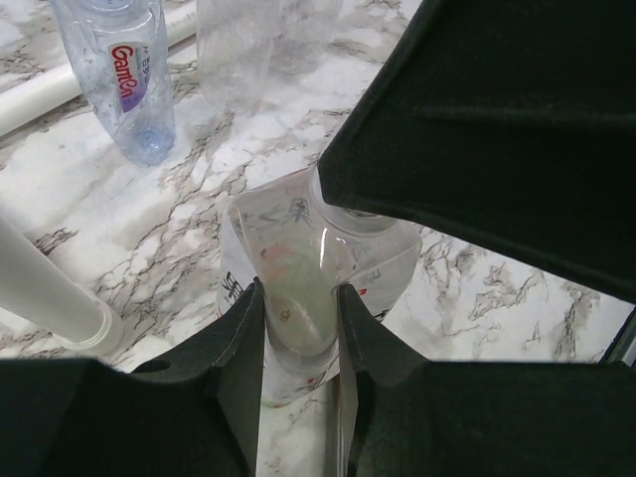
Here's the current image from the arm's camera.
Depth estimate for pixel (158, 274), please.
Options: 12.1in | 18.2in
12.1in
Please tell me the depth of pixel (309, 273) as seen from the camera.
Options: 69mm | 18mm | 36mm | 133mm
133mm
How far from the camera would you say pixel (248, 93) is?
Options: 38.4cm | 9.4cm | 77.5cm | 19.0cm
38.4cm
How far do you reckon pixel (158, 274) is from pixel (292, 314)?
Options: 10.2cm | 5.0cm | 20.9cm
20.9cm
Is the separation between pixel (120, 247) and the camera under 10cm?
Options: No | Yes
No
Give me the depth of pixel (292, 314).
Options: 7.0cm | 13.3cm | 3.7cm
13.3cm
